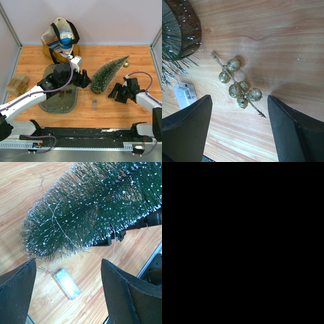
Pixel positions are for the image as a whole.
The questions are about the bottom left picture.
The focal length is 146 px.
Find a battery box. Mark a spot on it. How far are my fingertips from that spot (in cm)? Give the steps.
Where the fingertips would meet: pixel (68, 261), depth ≈ 14.9 cm
Battery box: pixel (67, 283), depth ≈ 36.8 cm
Ahead = object depth − fingertip depth = 36.8 − 14.9 = 21.9 cm
Right of the fingertips ≈ -0.5 cm
Down from the fingertips ≈ 8.2 cm
Distance = √(ahead² + right² + down²) = √(21.9² + (-0.5)² + 8.2²) = 23.4 cm
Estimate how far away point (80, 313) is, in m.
0.375
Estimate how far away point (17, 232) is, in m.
0.368
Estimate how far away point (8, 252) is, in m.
0.348
